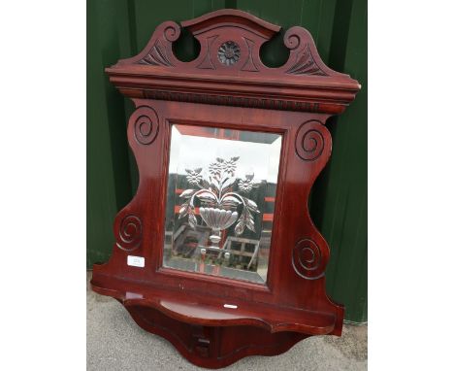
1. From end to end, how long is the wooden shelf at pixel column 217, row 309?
53 cm.
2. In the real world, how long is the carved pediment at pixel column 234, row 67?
52 cm.
